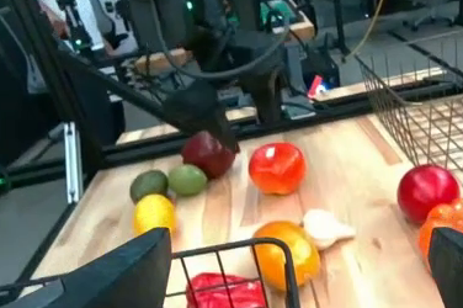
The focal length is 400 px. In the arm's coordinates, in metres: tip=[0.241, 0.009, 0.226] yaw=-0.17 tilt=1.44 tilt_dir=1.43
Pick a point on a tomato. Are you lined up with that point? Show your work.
Tomato: pixel (278, 165)
Spot straight below the gripper: below the picture
Gap right in the picture: about -0.036 m
Gap up in the picture: about 0.406 m
Picture right, in the arm's axes = (cos(yaw), sin(yaw)) = (cos(-0.17), sin(-0.17)) = (0.986, -0.169)
Picture up, in the arm's axes = (-sin(yaw), cos(yaw)) = (0.169, 0.986)
Move = gap right * picture right + gap up * picture up = -0.036 * (0.986, -0.169) + 0.406 * (0.169, 0.986) = (0.033, 0.406) m
Target = tip + move = (0.241, 0.009) + (0.033, 0.406) = (0.274, 0.415) m
Length of the move = sqrt(0.033^2 + 0.406^2) = 0.407 m
Lined up (within 0.02 m)? 0.407 >= 0.02, so no
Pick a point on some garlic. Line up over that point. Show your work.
Garlic: pixel (328, 231)
Spot straight below the gripper: below the picture
Gap right in the picture: about 0.012 m
Gap up in the picture: about 0.279 m
Picture right, in the arm's axes = (cos(yaw), sin(yaw)) = (cos(-0.17), sin(-0.17)) = (0.986, -0.169)
Picture up, in the arm's axes = (-sin(yaw), cos(yaw)) = (0.169, 0.986)
Move = gap right * picture right + gap up * picture up = 0.012 * (0.986, -0.169) + 0.279 * (0.169, 0.986) = (0.059, 0.273) m
Target = tip + move = (0.241, 0.009) + (0.059, 0.273) = (0.300, 0.282) m
Length of the move = sqrt(0.059^2 + 0.273^2) = 0.279 m
Lined up already (within 0.02 m)? 0.279 >= 0.02, so no
